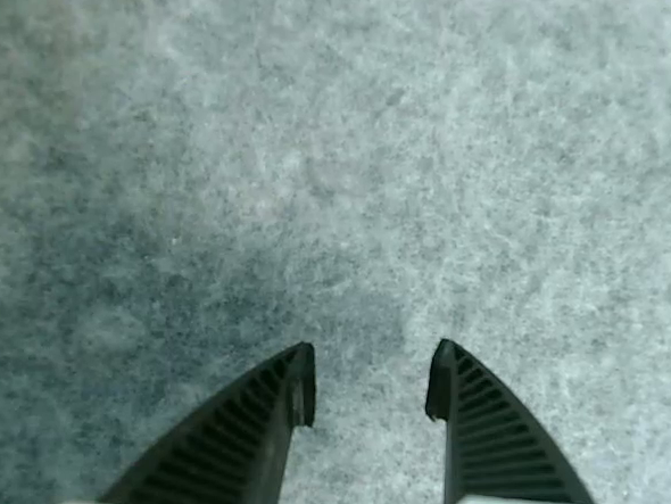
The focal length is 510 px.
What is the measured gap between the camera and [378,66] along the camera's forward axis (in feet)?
0.483

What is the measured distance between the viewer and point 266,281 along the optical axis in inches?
5.38

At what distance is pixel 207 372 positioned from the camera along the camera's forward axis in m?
0.132

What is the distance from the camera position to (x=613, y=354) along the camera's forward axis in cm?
14.5

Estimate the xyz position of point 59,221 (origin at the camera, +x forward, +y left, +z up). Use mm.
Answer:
(131, 69, 8)

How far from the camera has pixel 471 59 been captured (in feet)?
0.497

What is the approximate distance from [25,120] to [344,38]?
8.7 cm

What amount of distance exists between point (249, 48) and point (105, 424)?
0.344 feet

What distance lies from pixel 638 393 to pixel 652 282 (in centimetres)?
3.3

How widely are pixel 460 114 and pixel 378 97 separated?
2.5 centimetres

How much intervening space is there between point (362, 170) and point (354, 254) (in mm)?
24

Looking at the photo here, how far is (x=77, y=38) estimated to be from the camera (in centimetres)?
13.9

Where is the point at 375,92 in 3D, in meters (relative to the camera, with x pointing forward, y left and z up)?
(0.146, -0.011, 0.045)

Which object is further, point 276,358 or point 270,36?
point 270,36

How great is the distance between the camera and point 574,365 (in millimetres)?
143

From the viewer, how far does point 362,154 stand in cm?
14.3

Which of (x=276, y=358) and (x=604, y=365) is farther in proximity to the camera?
(x=604, y=365)

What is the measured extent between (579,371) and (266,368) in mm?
90

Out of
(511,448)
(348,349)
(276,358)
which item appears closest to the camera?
(511,448)

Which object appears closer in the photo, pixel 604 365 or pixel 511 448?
pixel 511 448

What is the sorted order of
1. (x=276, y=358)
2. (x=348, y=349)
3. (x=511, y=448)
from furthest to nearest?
(x=348, y=349)
(x=276, y=358)
(x=511, y=448)

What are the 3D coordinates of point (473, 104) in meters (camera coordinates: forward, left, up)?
(0.150, -0.040, 0.043)

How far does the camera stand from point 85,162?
134mm
